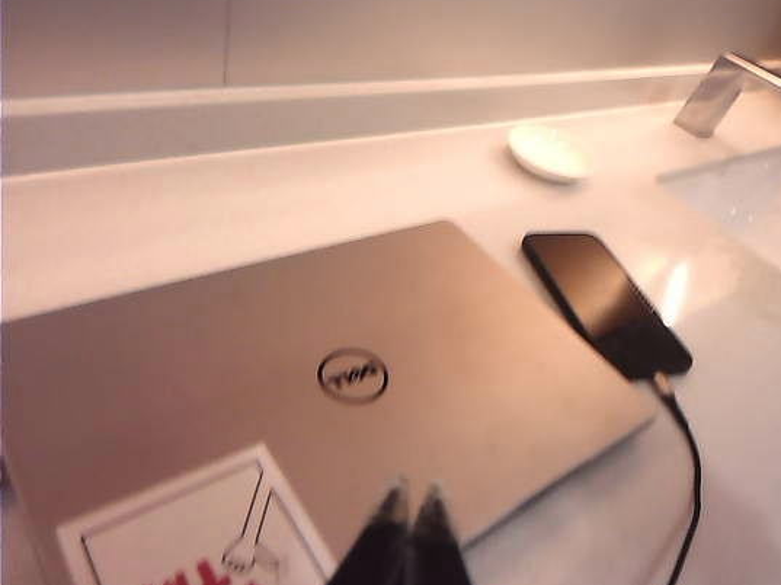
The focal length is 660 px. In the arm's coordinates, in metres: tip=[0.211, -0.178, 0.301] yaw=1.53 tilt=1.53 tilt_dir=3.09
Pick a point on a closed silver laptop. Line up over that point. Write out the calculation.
Closed silver laptop: at (293, 379)
Where the gripper would land: below the image
Gap right in the image ≈ -0.052 m
Gap up in the image ≈ 0.211 m
Image right, in the arm's axes = (cos(yaw), sin(yaw)) = (cos(1.53), sin(1.53)) = (0.041, 0.999)
Image up, in the arm's axes = (-sin(yaw), cos(yaw)) = (-0.999, 0.041)
Move = gap right × image right + gap up × image up = -0.052 × (0.041, 0.999) + 0.211 × (-0.999, 0.041) = (-0.213, -0.043) m
Goal = tip + move = (0.211, -0.178) + (-0.213, -0.043) = (-0.002, -0.221) m
Distance to move = √((-0.213)² + (-0.043)²) = 0.217 m
Lined up to begin with (within 0.02 m)? 0.217 ≥ 0.02, so no
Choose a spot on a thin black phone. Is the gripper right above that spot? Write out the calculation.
Thin black phone: at (607, 303)
Where the gripper would land: below the image
Gap right in the image ≈ 0.159 m
Gap up in the image ≈ 0.362 m
Image right, in the arm's axes = (cos(yaw), sin(yaw)) = (cos(1.53), sin(1.53)) = (0.041, 0.999)
Image up, in the arm's axes = (-sin(yaw), cos(yaw)) = (-0.999, 0.041)
Move = gap right × image right + gap up × image up = 0.159 × (0.041, 0.999) + 0.362 × (-0.999, 0.041) = (-0.355, 0.174) m
Goal = tip + move = (0.211, -0.178) + (-0.355, 0.174) = (-0.144, -0.004) m
Distance to move = √((-0.355)² + 0.174²) = 0.395 m
Lined up (within 0.02 m)? 0.395 ≥ 0.02, so no
